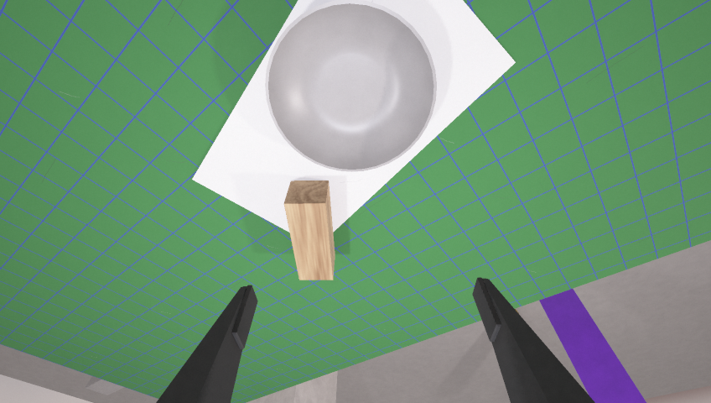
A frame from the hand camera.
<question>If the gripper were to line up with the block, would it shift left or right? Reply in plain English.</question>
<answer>Left, I think.</answer>
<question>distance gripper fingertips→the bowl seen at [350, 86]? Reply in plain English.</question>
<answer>25.7 cm in a straight line.</answer>
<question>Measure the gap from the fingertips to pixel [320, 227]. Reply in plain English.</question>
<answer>Estimated at 27.0 cm.</answer>
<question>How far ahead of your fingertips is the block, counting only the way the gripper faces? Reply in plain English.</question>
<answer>Still 21.7 cm.</answer>
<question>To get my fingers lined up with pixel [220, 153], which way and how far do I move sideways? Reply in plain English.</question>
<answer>Roughly 16.9 cm to the left for pixel [220, 153].</answer>
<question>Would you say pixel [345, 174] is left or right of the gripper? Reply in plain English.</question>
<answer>Left!</answer>
